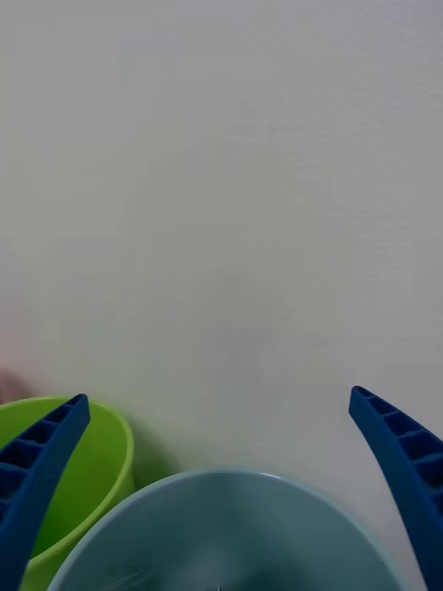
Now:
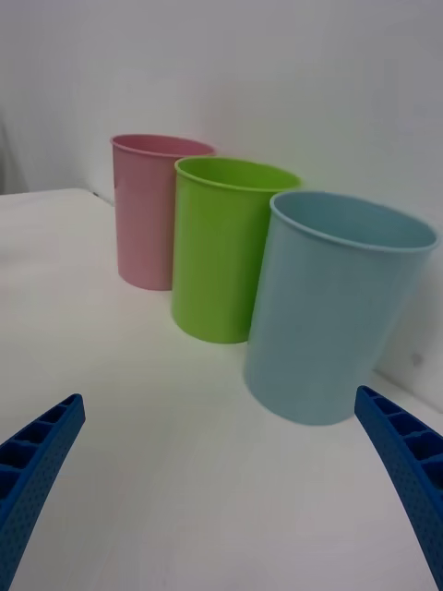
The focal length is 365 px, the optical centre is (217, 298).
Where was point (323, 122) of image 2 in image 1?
[141, 329]
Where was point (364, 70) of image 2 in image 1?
[173, 256]
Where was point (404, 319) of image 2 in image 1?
out of view
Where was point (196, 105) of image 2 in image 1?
out of view
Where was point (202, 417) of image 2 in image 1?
out of view
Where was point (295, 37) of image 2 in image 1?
[61, 214]
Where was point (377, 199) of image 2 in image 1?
[261, 442]
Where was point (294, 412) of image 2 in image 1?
out of view
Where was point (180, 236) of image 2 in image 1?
out of view
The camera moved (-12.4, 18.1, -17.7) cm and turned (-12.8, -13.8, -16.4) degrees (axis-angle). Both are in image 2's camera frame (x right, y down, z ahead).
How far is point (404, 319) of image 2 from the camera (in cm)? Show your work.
Same point in image 1: out of view, so can't triangulate
Estimated depth ≈ 45.6 cm
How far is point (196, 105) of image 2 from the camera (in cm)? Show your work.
Same point in image 1: out of view, so can't triangulate
Estimated depth ≈ 62.3 cm
